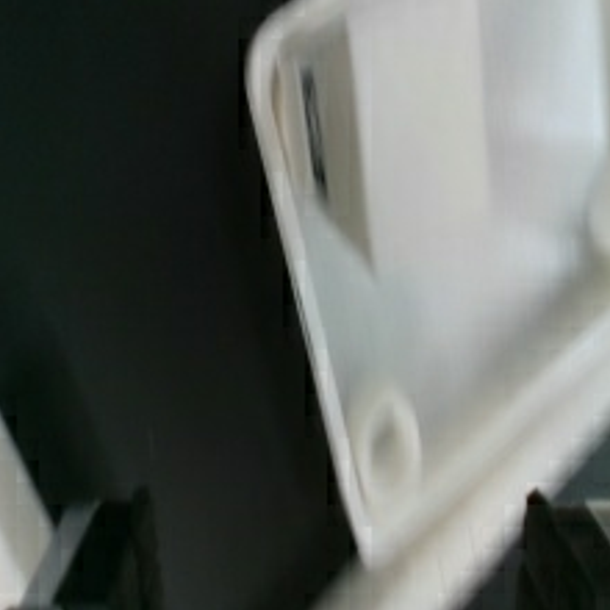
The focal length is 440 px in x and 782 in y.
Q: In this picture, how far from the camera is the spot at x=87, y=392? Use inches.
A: 8.7 in
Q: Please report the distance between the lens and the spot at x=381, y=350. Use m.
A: 0.249 m
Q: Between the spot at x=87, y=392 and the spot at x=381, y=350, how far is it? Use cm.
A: 15.5 cm
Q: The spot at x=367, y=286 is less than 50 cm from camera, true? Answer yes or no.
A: yes
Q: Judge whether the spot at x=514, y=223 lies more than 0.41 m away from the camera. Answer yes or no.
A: no
